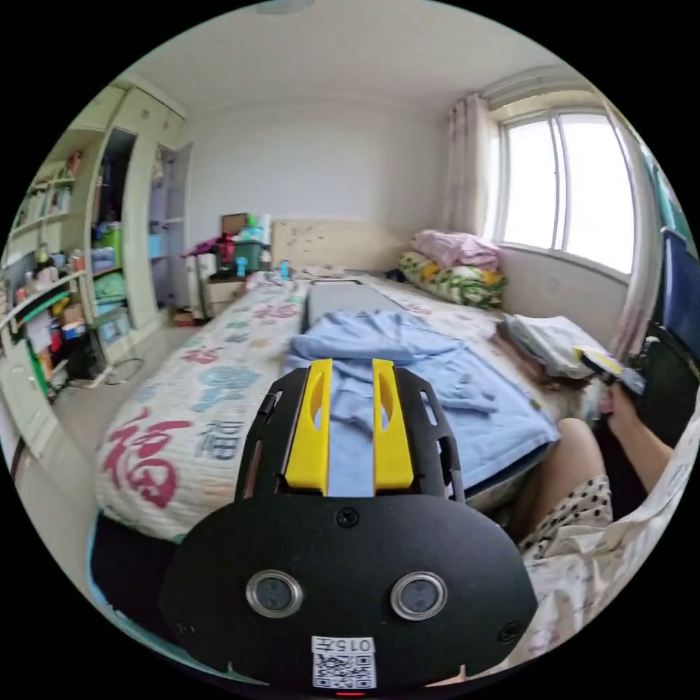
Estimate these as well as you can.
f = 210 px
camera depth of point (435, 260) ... 90 inches.
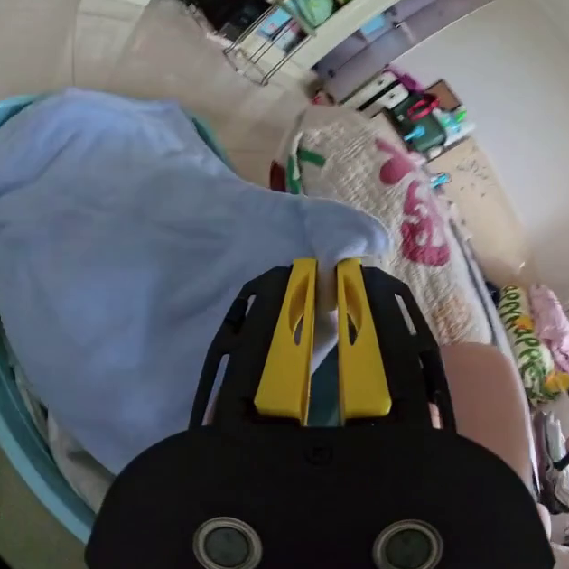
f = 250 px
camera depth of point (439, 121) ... 93 inches.
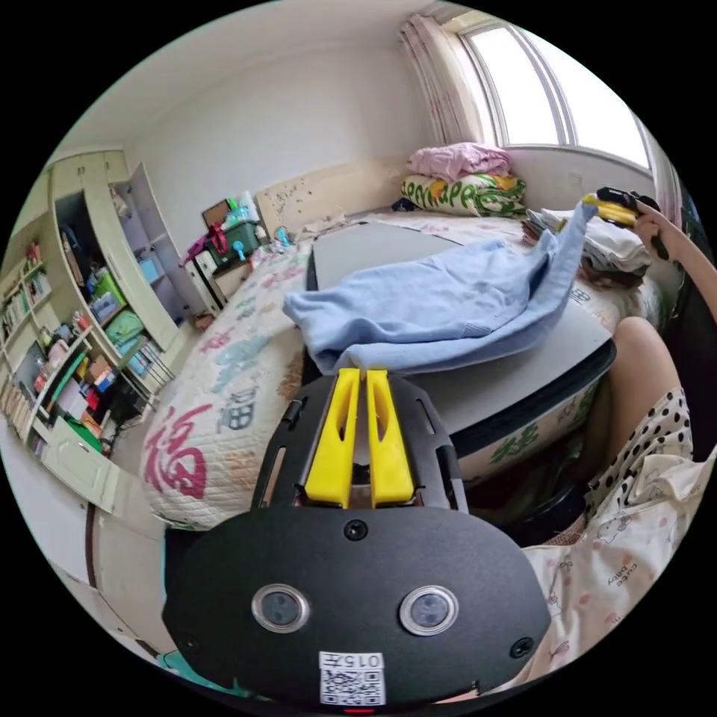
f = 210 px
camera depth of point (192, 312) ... 124 inches.
